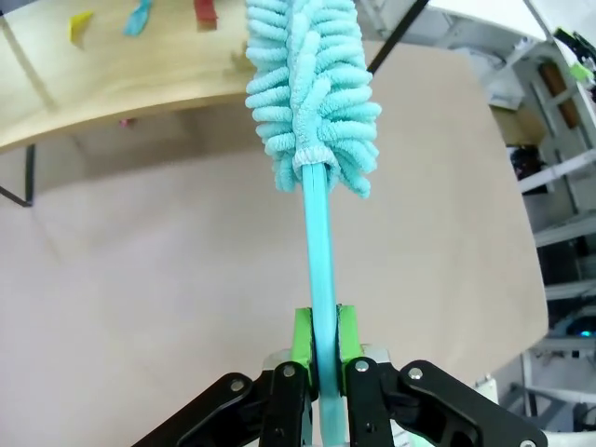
**How far apart, point to point, are the surface at (501, 96) and the surface at (545, 205) in centimeters? Round it. Say it as you would aloud.**
seventy-nine centimetres

**Is the surface at (545, 205) farther from the camera than the surface at (169, 392), or is it the other way around?**
the surface at (545, 205)

**Say the depth of the surface at (501, 96). Measure in centimeters. Round it. Say it as you would aloud.**
one hundred eighty-four centimetres

**what is distance between the surface at (91, 182) and the surface at (426, 55)
Measure in centimeters. Round it. Say it as you would aloud.**
sixty-one centimetres

**Say the depth of the surface at (426, 55). Measure in centimeters. Round it. Say it as you would aloud.**
fifty-six centimetres

